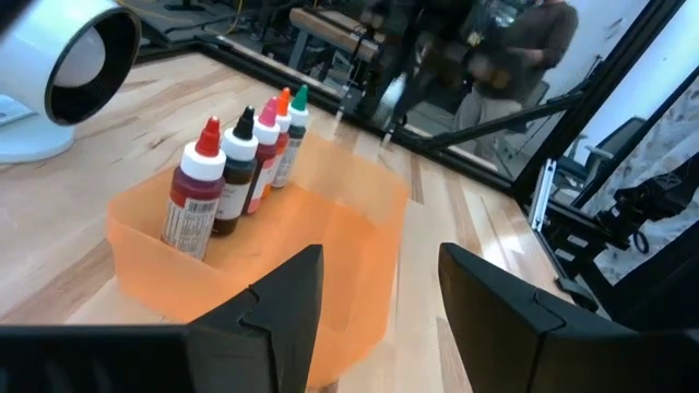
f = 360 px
Between the red bottle at (265, 129) and the orange tray at (339, 207), the one farther from the gripper's fingertips is the orange tray.
As the camera sees it, getting the red bottle at (265, 129) to the red-capped food coloring bottle at (198, 178) takes a move of 28 mm left, 47 mm down and 73 mm back.
